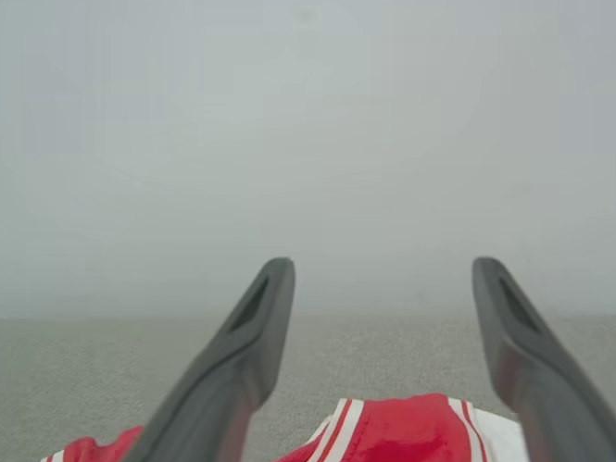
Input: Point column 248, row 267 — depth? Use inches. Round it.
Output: 27 in
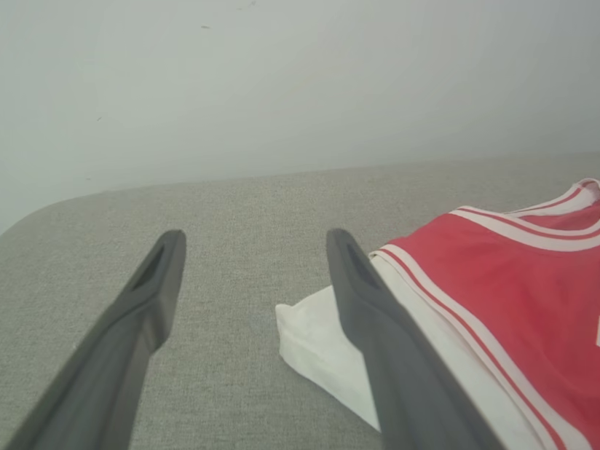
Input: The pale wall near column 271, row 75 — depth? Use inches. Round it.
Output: 22 in
